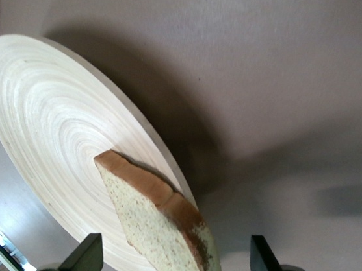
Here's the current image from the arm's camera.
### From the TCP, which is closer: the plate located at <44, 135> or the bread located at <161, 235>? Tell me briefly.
That would be the bread.

